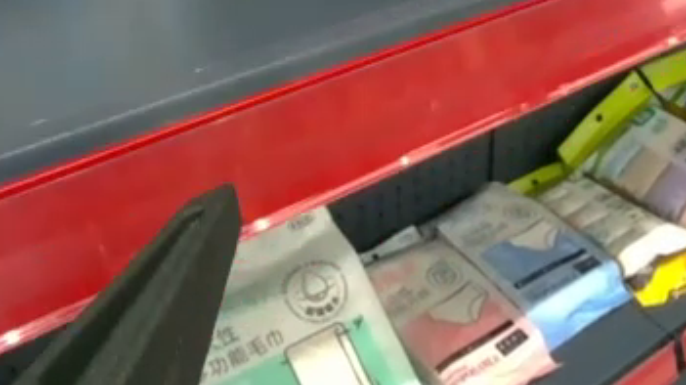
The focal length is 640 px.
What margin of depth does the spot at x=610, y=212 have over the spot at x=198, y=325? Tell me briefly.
Around 56.4 centimetres deeper.

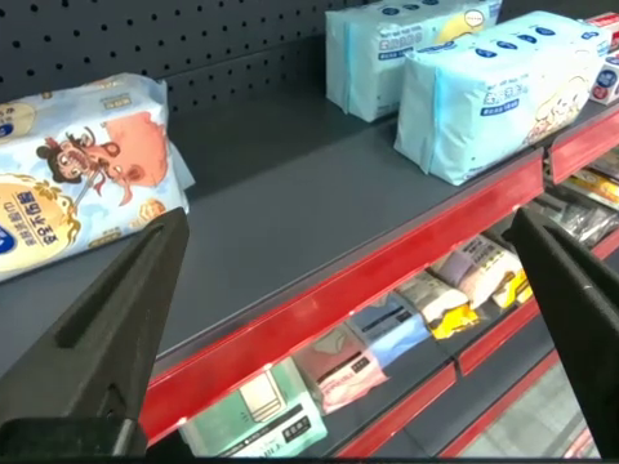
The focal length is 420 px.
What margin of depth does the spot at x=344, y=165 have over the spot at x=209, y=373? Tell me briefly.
Around 14.7 centimetres deeper.

